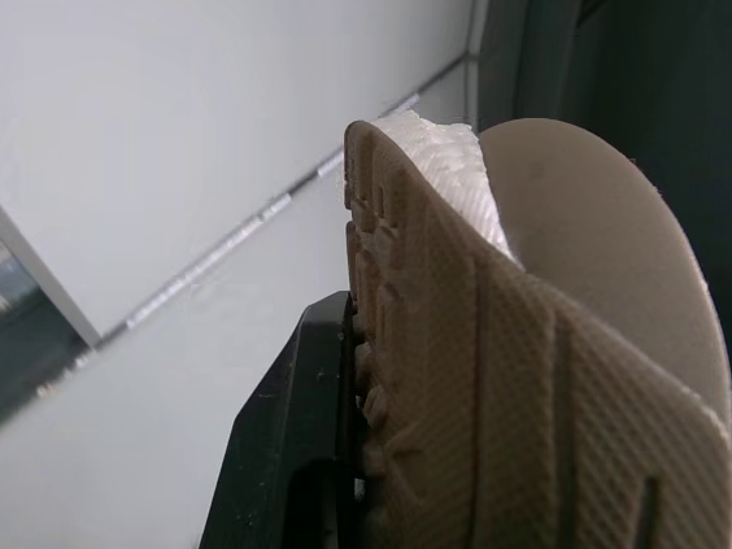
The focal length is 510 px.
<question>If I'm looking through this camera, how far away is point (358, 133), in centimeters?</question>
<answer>8.7</answer>
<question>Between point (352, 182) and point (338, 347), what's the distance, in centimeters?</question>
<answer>2.9</answer>
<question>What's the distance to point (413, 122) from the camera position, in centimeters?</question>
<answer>9.2</answer>
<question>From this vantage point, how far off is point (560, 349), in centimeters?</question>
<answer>5.5</answer>
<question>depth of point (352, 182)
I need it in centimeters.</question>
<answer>8.7</answer>
